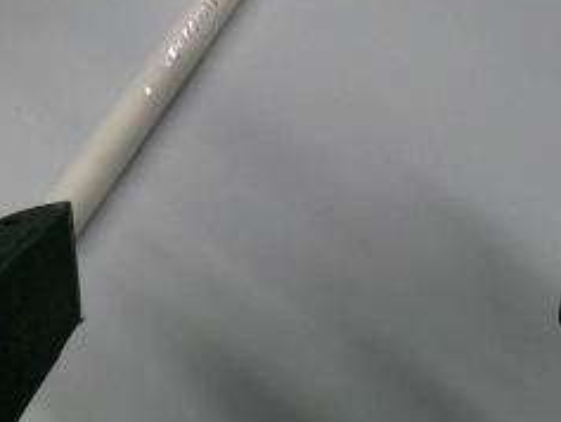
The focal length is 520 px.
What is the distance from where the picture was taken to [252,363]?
0.133 meters

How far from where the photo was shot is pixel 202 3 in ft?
0.514

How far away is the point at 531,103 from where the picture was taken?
159mm

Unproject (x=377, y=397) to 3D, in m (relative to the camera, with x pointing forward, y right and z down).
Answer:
(0.131, 0.024, 0.046)

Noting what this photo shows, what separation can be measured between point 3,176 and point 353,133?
10.3 cm

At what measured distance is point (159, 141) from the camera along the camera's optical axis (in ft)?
0.496

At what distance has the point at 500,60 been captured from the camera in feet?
0.536

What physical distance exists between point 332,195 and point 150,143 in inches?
2.19

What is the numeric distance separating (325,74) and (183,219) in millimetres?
63

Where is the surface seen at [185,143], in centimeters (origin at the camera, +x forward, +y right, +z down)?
(15.1, -2.8, -2.0)

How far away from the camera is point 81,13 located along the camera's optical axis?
16.4 cm

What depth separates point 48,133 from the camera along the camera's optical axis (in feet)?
0.494

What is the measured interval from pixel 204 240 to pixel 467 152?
81mm

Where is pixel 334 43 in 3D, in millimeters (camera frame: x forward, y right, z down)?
(163, 17, -54)

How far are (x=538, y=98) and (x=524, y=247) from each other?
0.049 meters

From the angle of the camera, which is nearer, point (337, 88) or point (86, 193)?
point (86, 193)

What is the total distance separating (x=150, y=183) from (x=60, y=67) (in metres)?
0.050

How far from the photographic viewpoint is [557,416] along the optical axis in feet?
0.431

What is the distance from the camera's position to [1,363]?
6.5 centimetres

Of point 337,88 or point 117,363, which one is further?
point 337,88
